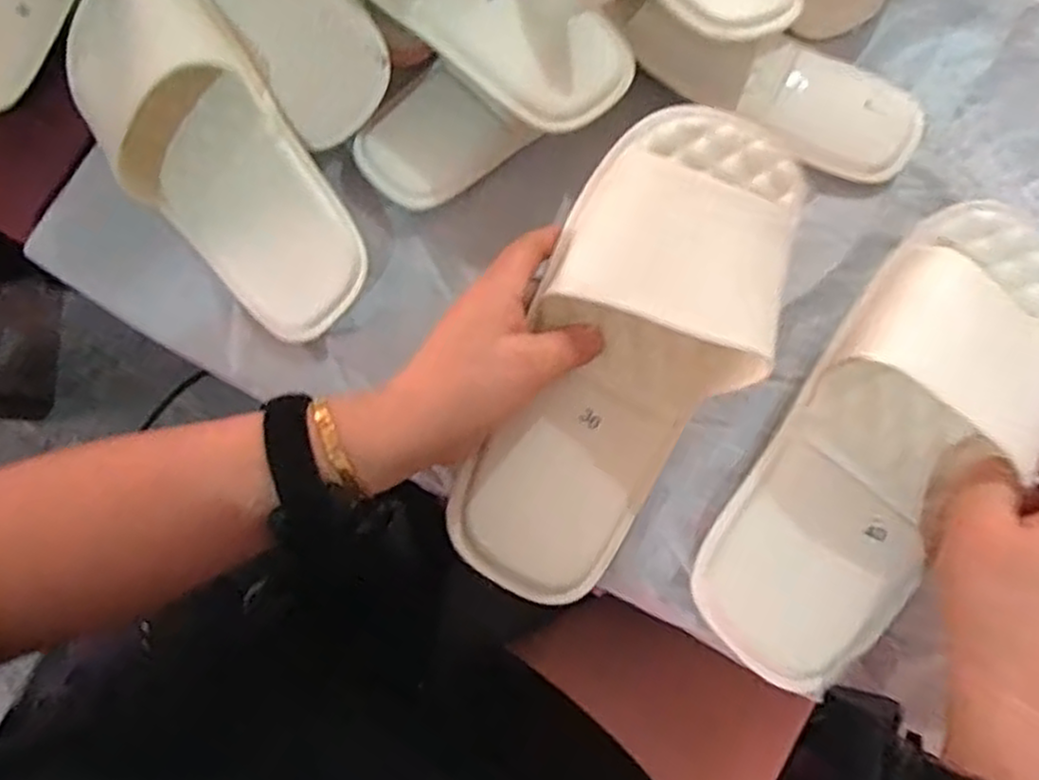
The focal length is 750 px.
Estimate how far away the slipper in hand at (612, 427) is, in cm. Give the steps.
Opposite edges: (739, 116), (535, 602)
Physical size ≈ 26.8 cm
Size in pixels = √((739 − 535)² + (602 − 116)²) = 527 px
Depth = focal length × physical size ÷ size in pixels = 750 × 26.8 ÷ 527 = 38.1 cm
